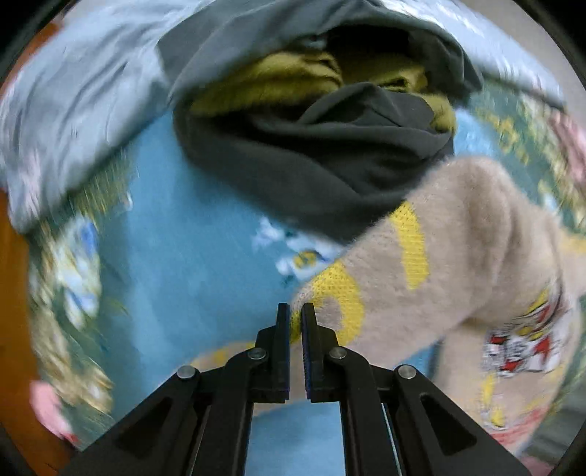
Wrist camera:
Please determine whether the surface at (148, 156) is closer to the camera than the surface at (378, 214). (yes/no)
no
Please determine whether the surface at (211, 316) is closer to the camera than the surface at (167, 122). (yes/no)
yes
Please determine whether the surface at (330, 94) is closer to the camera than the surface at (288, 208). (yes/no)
yes
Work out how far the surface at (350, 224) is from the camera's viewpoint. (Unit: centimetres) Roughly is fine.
19 centimeters
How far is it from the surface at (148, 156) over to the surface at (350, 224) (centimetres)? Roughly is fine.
31 centimeters
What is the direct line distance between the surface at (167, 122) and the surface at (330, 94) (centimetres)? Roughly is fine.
28 centimeters
